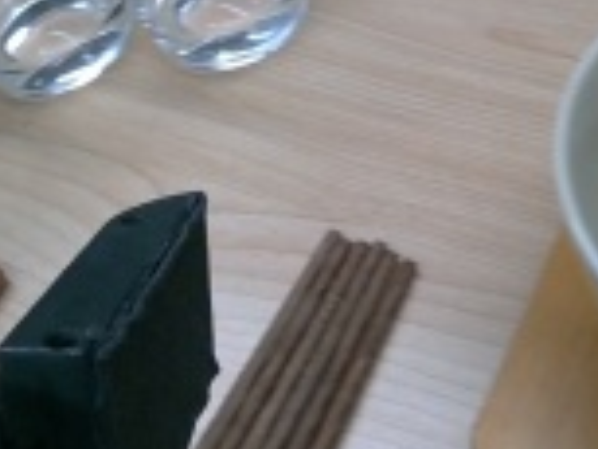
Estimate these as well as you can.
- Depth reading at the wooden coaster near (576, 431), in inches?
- 8.2 in
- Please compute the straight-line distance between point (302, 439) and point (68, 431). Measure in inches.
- 6.4 in
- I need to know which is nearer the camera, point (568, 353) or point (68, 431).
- Point (68, 431)
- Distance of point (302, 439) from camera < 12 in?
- Yes
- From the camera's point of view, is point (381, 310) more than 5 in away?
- Yes
